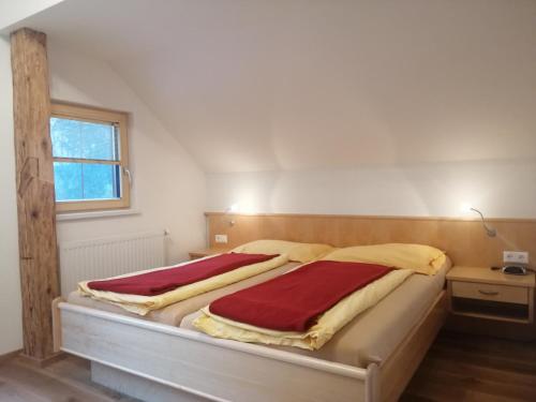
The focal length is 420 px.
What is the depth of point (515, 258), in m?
2.943
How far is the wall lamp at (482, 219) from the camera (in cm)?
304.1
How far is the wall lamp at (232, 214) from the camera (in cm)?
425.4
